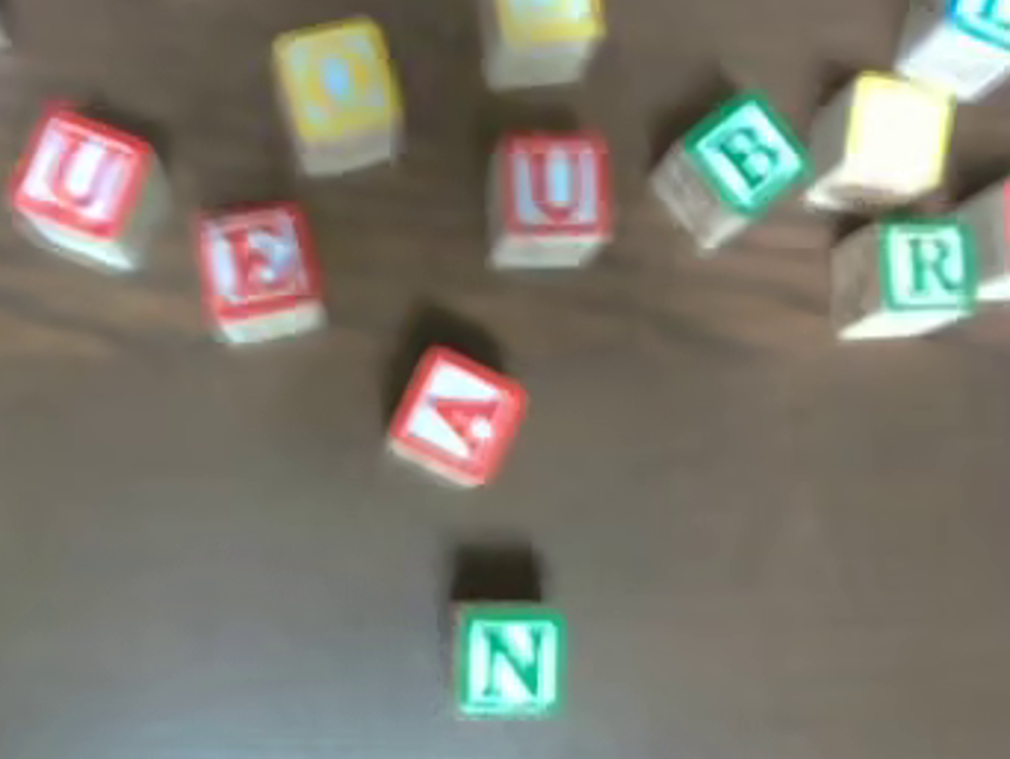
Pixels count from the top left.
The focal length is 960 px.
Query: If the picture were rotated 90 degrees to the left, would the yellow-faced cube near (881, 131) sit above or below the patterned cube near (329, 57)?
[A] above
[B] below
Result: [A] above
Query: Making a two-panel strip of the patterned cube near (329, 57) and the green-lettered cube near (736, 166) arranged as they are in the photo, which panel goes on the left, the patterned cube near (329, 57) or the green-lettered cube near (736, 166)?
[A] the patterned cube
[B] the green-lettered cube
Result: [A] the patterned cube
